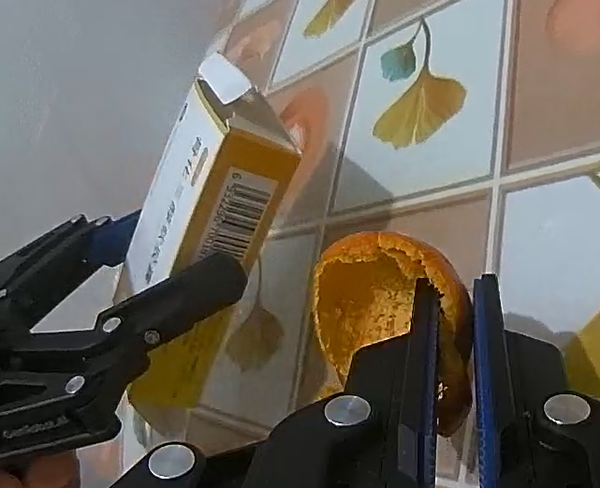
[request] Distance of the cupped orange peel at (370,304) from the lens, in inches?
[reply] 5.4 in
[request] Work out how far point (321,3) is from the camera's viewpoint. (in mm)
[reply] 348 mm
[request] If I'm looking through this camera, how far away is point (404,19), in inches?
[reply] 10.2 in
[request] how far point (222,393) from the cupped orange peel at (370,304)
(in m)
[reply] 0.179 m
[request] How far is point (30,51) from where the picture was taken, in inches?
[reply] 18.1 in
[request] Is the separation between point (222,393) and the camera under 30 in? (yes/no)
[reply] yes
